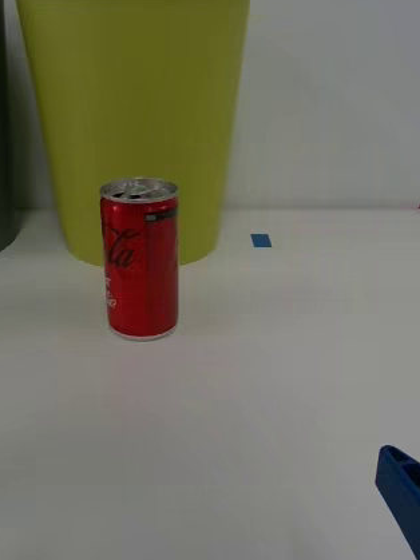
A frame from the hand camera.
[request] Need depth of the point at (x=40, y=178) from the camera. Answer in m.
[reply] About 0.601 metres.
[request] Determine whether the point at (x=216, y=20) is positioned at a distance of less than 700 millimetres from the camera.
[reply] yes
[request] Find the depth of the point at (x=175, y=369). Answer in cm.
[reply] Roughly 34.3 centimetres.
